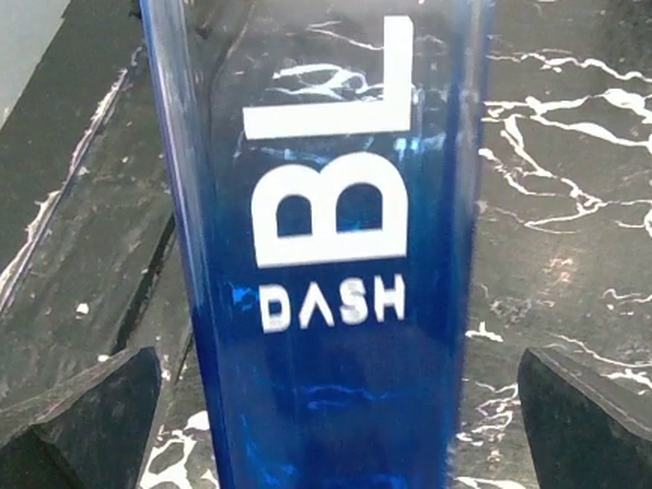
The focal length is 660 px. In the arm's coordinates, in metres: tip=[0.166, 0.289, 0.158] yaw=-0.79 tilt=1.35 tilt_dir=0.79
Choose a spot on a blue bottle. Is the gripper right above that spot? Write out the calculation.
Blue bottle: at (315, 6)
Spot straight below the gripper: (337, 359)
Gap right in the picture ~ 0.000 m
Gap up in the picture ~ 0.031 m
Picture right, in the arm's axes = (cos(yaw), sin(yaw)) = (cos(-0.79), sin(-0.79)) = (0.704, -0.710)
Picture up, in the arm's axes = (-sin(yaw), cos(yaw)) = (0.710, 0.704)
Move = gap right * picture right + gap up * picture up = 0.000 * (0.704, -0.710) + 0.031 * (0.710, 0.704) = (0.022, 0.022) m
New position = tip + move = (0.166, 0.289) + (0.022, 0.022) = (0.188, 0.311) m
Distance to move = sqrt(0.022**2 + 0.022**2) = 0.031 m
Lined up (within 0.02 m)? 0.031 >= 0.02, so no
